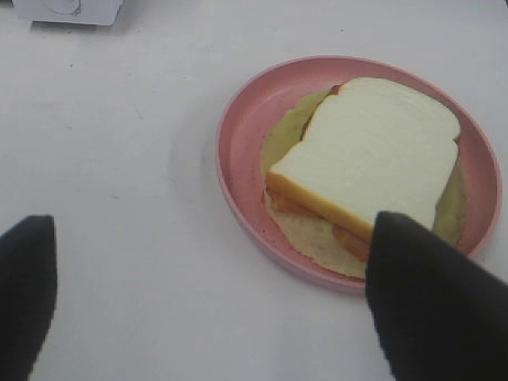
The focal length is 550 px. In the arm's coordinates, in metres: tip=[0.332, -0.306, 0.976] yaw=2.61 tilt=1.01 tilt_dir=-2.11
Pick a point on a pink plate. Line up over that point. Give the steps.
Pink plate: at (263, 101)
Going straight down, the gripper lands: below the picture
Gap right in the picture ≈ 0.054 m
Gap up in the picture ≈ 0.237 m
Picture right, in the arm's axes = (cos(yaw), sin(yaw)) = (cos(2.61), sin(2.61)) = (-0.862, 0.507)
Picture up, in the arm's axes = (-sin(yaw), cos(yaw)) = (-0.507, -0.862)
Move = gap right × picture right + gap up × picture up = 0.054 × (-0.862, 0.507) + 0.237 × (-0.507, -0.862) = (-0.167, -0.177) m
Target = tip + move = (0.332, -0.306) + (-0.167, -0.177) = (0.165, -0.483) m
Distance to move = √((-0.167)² + (-0.177)²) = 0.243 m
Lined up already (within 0.02 m)? 0.243 ≥ 0.02, so no
